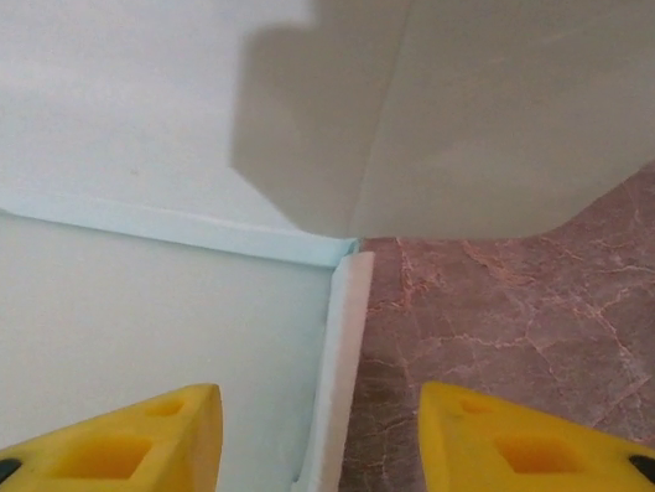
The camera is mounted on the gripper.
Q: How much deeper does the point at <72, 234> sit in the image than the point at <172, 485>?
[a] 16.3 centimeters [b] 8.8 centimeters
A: [b]
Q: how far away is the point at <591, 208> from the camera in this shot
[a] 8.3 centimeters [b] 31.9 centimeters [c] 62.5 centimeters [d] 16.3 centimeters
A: [d]
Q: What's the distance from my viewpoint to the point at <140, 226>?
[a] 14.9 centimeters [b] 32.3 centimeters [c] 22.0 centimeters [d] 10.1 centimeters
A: [a]
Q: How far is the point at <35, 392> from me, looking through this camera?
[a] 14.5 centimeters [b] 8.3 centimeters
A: [a]
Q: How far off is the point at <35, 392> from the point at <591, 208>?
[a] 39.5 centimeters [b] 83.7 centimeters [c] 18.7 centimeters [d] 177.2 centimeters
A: [c]
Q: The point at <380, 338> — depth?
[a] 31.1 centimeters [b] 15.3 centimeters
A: [b]
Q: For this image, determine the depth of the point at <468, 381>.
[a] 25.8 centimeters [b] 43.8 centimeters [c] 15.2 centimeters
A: [c]
